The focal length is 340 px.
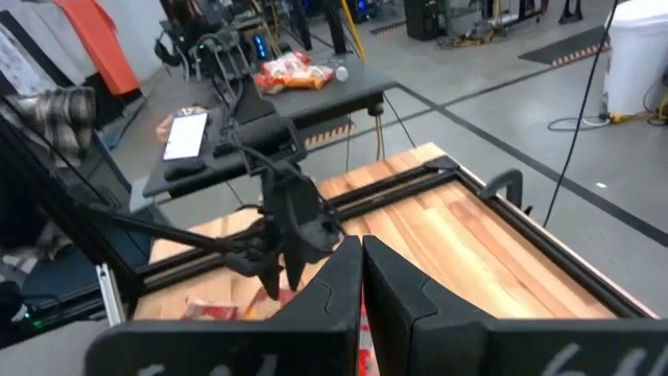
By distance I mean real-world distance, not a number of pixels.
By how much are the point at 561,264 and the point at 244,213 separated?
0.660 m

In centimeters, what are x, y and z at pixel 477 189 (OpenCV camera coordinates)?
(29.9, -0.2, 68.9)

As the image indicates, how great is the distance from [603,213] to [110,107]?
6.075 m

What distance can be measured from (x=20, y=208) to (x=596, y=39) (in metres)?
4.800

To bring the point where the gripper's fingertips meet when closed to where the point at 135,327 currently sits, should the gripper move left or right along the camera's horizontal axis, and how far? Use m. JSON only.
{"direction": "left", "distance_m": 0.030}

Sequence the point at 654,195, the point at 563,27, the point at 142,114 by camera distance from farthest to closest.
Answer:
the point at 142,114 → the point at 563,27 → the point at 654,195

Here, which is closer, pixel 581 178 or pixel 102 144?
pixel 102 144

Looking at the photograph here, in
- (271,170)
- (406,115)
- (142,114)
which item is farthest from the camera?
(142,114)

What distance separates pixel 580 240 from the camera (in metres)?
1.549

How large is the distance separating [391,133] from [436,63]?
1767 millimetres

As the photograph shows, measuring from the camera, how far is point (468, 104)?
2952 millimetres

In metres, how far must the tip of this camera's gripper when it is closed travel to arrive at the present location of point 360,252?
0.020

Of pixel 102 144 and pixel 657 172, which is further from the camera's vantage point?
pixel 657 172

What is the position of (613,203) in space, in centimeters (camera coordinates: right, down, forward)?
(142.4, 6.4, 168.3)

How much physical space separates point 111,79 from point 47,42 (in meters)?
1.112

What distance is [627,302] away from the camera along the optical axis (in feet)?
1.423

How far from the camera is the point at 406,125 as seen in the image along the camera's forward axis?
290.4 cm

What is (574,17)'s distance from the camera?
161.65 inches

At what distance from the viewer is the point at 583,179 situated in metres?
1.871

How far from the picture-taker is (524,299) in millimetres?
489

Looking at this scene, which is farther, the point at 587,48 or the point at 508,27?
the point at 508,27

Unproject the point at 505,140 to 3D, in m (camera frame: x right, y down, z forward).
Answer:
(1.226, -0.352, 2.359)

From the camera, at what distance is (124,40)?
17.083 feet

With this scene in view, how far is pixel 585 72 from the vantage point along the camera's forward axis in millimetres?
2922

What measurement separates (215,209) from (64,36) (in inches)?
162.66

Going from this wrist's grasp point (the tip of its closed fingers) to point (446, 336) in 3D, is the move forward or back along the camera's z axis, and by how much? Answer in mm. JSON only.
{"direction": "back", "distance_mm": 62}

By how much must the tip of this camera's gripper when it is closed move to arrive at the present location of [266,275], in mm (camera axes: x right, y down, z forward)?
(-100, 98, 355)
